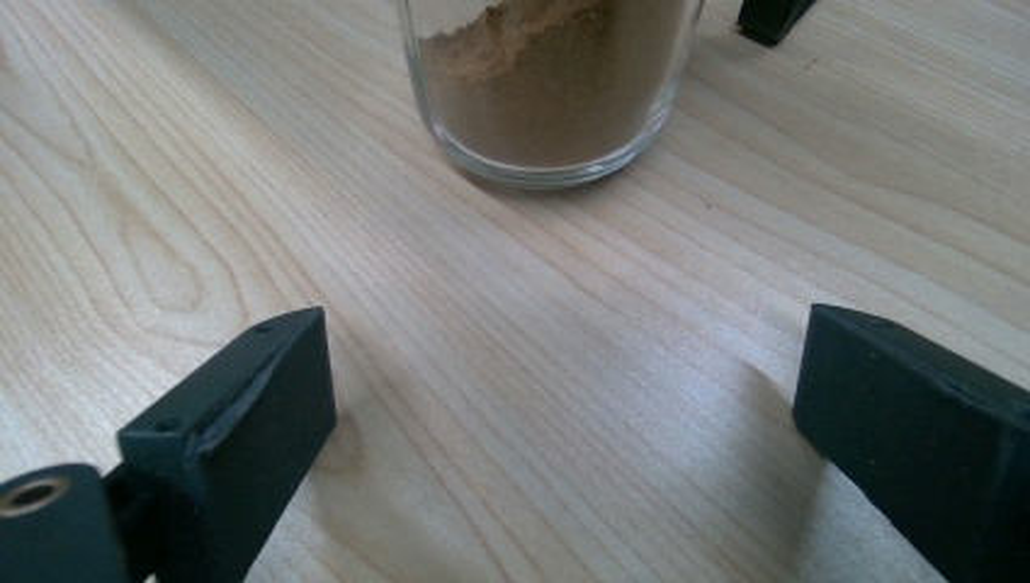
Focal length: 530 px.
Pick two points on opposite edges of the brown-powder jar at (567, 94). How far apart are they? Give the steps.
Actual span: about 7.2 cm
Endpoints: (414, 94), (674, 94)
Span in pixels = 674 - 414 = 260 px
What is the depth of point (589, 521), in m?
0.115
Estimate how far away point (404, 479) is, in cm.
11.9
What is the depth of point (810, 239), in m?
0.152
